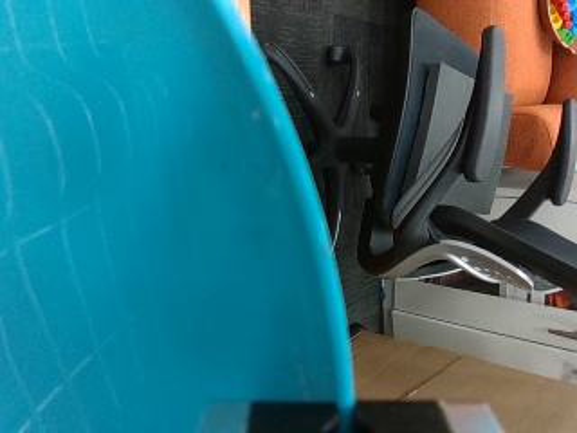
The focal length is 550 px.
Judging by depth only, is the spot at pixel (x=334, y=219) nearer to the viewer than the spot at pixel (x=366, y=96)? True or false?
true
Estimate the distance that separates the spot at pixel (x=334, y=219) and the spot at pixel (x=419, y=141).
0.42 meters
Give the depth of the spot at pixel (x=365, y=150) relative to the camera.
1.34 meters
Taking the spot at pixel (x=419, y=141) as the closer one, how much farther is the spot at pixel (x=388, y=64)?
0.66 meters
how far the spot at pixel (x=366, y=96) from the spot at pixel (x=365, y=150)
0.47 meters
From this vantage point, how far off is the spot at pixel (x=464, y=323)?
1.80 meters
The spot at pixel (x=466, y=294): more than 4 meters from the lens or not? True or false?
false
